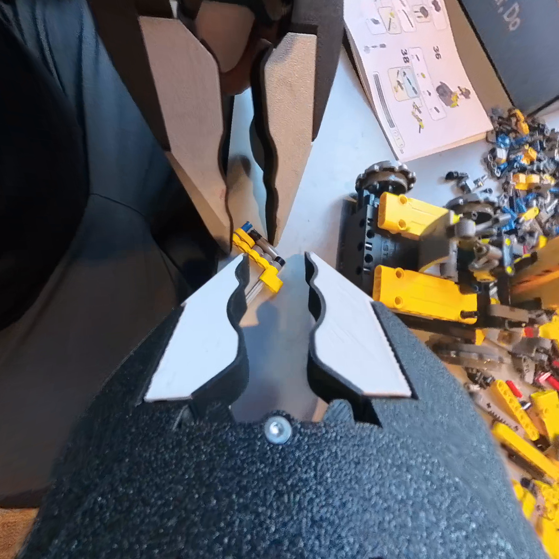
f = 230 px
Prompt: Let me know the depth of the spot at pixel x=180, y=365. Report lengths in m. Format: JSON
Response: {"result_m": 0.070}

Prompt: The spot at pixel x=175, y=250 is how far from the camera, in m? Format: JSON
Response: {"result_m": 0.296}

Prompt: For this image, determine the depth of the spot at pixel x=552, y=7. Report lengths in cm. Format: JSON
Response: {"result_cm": 21.4}

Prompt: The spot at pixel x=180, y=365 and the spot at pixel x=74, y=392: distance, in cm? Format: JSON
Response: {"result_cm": 19.6}

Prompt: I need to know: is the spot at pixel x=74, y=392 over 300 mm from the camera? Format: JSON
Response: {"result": false}

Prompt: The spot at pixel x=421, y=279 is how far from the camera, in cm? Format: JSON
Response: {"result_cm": 14.2}

